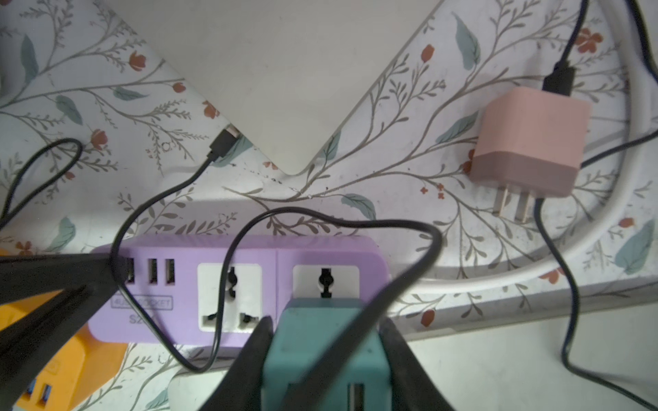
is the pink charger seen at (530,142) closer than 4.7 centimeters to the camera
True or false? False.
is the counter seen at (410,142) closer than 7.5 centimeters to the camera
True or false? False.
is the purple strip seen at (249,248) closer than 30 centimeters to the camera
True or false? True.
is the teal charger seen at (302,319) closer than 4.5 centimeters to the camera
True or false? False.
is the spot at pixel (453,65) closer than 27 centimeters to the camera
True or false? True.
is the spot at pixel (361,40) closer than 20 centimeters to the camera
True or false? True.
